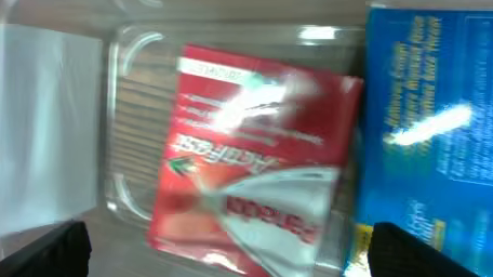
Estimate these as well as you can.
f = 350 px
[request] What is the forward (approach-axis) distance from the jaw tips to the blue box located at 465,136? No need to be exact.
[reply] 1 in
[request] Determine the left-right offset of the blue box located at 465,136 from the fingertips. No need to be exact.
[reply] right by 3 in
